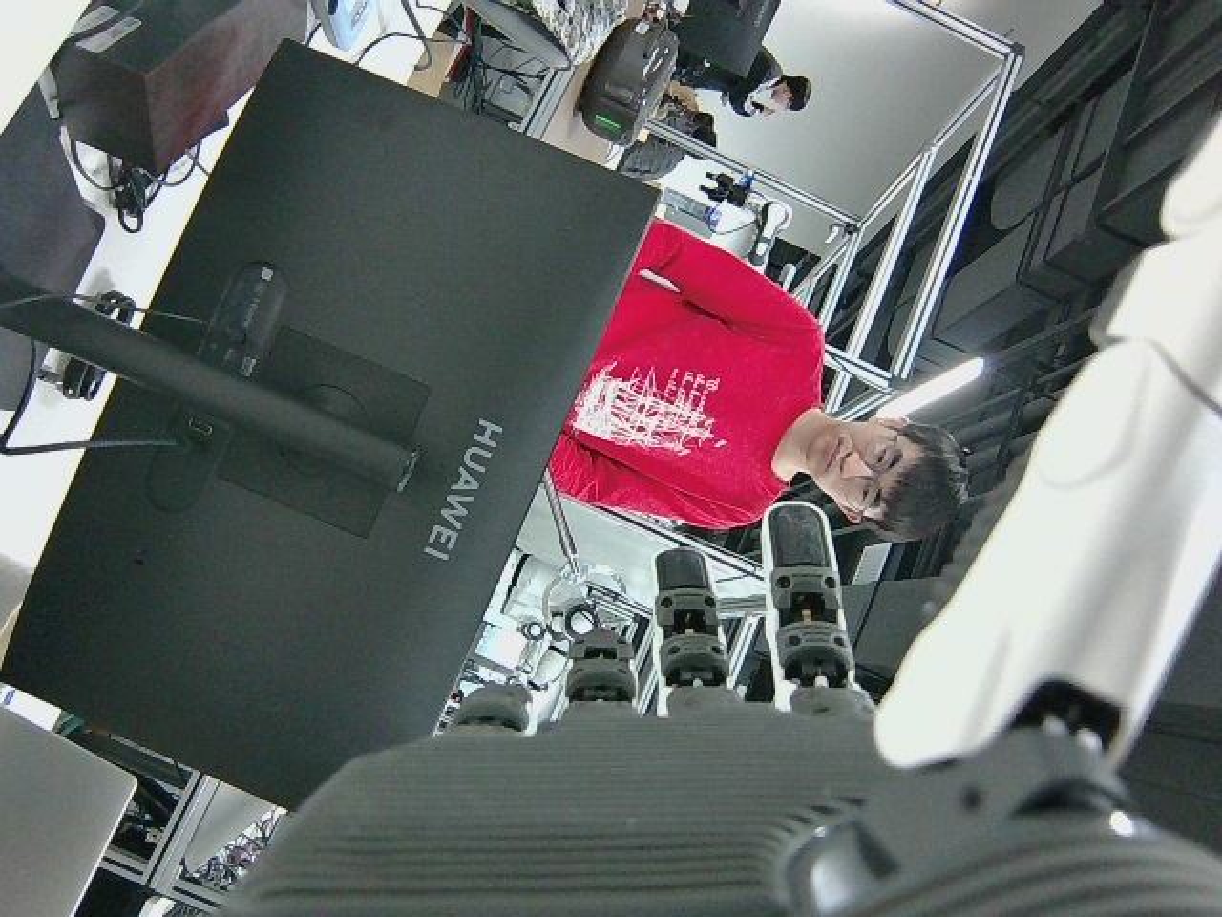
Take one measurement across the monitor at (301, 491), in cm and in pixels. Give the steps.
Actual size ~ 52.4 cm
Edge pixels: (187, 765), (462, 110)
Size in the image = sqrt((462 - 187)**2 + (765 - 110)**2) = 710 px
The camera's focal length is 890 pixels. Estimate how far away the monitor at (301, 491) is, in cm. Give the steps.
Depth = focal length * actual size / size in the image = 890 * 52.4 / 710 = 65.7 cm
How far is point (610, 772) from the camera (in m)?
0.101
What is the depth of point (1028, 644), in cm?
8.7
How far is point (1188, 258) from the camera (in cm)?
9.9
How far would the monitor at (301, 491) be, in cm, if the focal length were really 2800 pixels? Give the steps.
Depth = focal length * actual size / size in the image = 2800 * 52.4 / 710 = 206.6 cm
